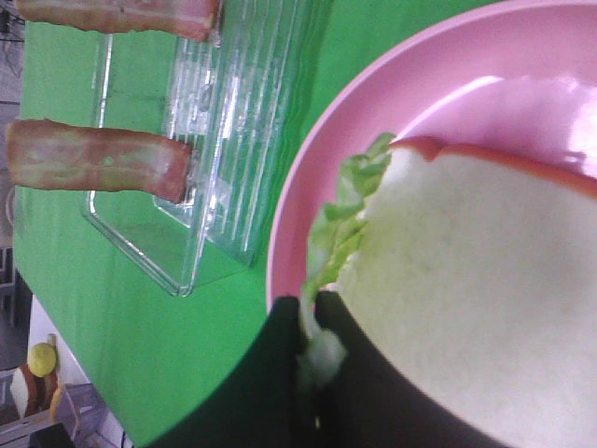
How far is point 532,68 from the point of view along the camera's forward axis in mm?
159

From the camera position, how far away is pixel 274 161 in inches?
10.46

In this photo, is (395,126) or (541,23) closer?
(541,23)

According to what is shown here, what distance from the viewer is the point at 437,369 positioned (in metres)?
0.170

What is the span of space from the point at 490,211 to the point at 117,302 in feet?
1.144

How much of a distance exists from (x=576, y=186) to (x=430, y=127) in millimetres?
61

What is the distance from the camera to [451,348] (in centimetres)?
16.6

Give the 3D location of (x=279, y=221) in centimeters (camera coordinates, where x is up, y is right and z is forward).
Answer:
(-0.7, -0.9, 21.9)

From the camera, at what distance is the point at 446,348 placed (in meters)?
0.167

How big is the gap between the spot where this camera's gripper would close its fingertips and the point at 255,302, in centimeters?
16.5

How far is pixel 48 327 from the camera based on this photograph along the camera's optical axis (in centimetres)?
121.8

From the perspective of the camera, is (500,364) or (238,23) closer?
(500,364)

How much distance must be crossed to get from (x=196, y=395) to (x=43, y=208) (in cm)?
32.8

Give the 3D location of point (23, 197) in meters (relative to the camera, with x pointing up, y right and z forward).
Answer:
(0.012, -0.340, 0.582)

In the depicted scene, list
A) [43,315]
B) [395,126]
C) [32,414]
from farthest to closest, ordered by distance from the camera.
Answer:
[43,315] > [32,414] > [395,126]

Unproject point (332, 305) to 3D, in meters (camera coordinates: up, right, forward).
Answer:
(-0.023, 0.008, 0.109)

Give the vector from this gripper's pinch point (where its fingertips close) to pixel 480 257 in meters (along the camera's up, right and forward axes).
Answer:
(0.014, 0.061, 0.037)

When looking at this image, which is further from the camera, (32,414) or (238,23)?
(32,414)

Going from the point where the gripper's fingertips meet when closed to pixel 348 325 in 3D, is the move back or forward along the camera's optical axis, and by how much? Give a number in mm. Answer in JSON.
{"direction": "back", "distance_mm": 22}

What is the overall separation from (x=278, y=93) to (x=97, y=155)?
13.2 cm

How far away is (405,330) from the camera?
178mm

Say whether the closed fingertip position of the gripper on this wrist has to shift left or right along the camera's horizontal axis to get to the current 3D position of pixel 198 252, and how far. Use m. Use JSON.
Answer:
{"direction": "left", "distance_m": 0.051}

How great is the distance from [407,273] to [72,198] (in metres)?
0.404

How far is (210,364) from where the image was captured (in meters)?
0.315

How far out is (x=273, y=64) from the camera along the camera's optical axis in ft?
0.861

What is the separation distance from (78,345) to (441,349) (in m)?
0.421

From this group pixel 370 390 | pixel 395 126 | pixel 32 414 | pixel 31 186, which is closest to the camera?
pixel 370 390
